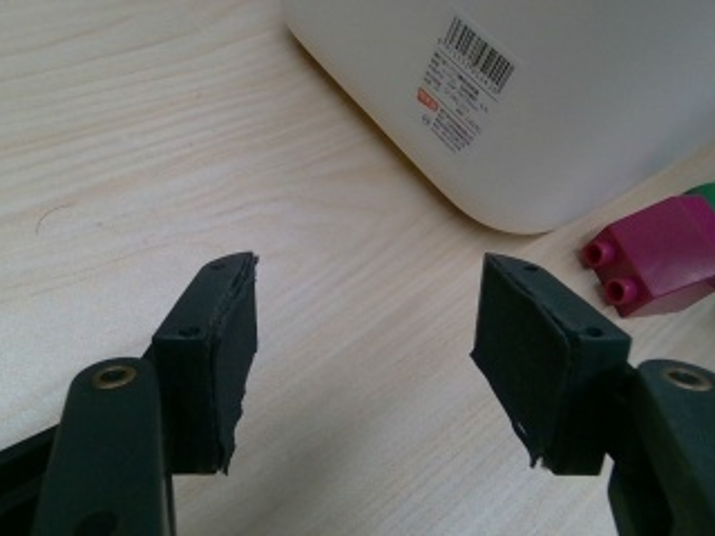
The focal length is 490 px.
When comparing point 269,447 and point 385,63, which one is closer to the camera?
point 269,447

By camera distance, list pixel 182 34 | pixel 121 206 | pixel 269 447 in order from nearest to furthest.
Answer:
pixel 269 447, pixel 121 206, pixel 182 34

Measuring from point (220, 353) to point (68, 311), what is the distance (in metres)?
0.08

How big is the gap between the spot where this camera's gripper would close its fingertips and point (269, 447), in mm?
49

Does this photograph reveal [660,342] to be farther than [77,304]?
Yes

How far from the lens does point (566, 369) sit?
0.07m

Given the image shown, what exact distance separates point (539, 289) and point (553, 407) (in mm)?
20

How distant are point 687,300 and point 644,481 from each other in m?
0.14

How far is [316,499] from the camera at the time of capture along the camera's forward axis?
0.12 m

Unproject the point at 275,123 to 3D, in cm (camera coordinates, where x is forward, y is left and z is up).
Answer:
(19.1, 3.3, 5.8)

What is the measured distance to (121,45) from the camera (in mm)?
194

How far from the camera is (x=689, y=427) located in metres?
0.06

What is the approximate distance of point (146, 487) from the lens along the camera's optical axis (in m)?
0.05

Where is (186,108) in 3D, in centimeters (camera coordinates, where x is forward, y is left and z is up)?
(18.4, 6.7, 6.2)

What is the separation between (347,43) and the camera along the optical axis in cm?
18.0

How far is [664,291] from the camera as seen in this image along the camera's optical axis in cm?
16.6

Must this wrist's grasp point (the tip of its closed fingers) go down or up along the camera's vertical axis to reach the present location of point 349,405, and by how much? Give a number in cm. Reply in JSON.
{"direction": "down", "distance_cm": 3.2}

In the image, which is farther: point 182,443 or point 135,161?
point 135,161

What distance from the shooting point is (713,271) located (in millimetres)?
163

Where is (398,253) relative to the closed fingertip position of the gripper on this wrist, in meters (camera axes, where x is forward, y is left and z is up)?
(0.058, -0.011, 0.011)

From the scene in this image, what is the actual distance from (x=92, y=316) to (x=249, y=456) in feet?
0.19

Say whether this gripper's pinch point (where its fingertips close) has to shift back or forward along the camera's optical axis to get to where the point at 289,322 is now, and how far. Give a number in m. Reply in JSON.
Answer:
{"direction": "forward", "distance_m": 0.032}

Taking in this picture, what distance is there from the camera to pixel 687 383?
0.07 m

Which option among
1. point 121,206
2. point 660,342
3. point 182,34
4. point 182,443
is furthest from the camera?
point 182,34

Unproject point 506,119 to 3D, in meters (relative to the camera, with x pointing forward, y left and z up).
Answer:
(0.143, -0.043, 0.043)

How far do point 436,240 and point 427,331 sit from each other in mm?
38

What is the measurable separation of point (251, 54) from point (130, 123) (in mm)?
67
